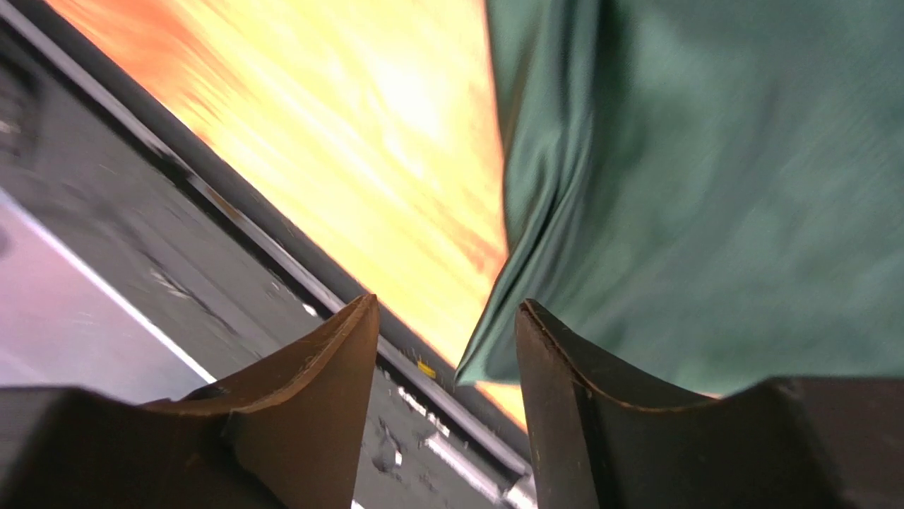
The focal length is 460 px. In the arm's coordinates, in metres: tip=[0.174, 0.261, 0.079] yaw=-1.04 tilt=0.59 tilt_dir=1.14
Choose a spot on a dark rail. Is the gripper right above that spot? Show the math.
Dark rail: pixel (159, 244)
Going straight down, the gripper lands at: (498, 237)
Gap right in the picture: about -0.221 m
Gap up in the picture: about -0.033 m
Picture right, in the arm's axes = (cos(yaw), sin(yaw)) = (cos(-1.04), sin(-1.04)) = (0.506, -0.862)
Picture up, in the arm's axes = (-sin(yaw), cos(yaw)) = (0.862, 0.506)
Move = gap right * picture right + gap up * picture up = -0.221 * (0.506, -0.862) + (-0.033) * (0.862, 0.506) = (-0.140, 0.174) m
Goal = tip + move = (0.174, 0.261) + (-0.140, 0.174) = (0.034, 0.435) m
Length of the move = sqrt((-0.140)^2 + 0.174^2) = 0.223 m
Lined up (within 0.02 m)? 0.223 >= 0.02, so no
